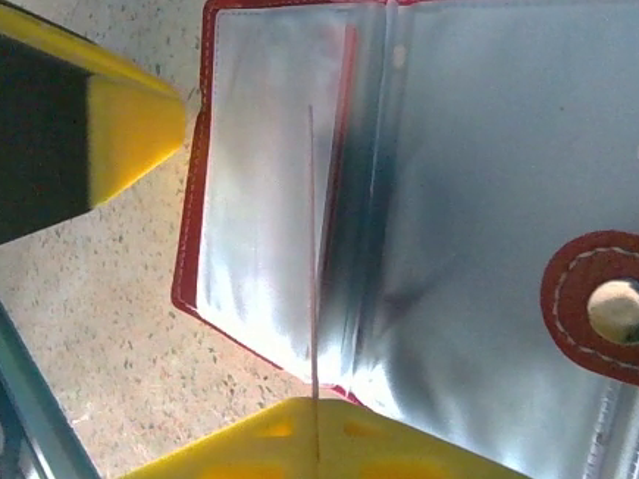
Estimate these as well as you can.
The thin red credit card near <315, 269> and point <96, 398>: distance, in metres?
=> 0.179 metres
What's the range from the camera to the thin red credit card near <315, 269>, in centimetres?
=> 14.5 centimetres
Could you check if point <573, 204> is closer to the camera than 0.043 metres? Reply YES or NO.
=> NO
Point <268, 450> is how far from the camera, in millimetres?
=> 74 millimetres
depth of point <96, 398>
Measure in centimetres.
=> 27.4 centimetres
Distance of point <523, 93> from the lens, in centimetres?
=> 10.9 centimetres
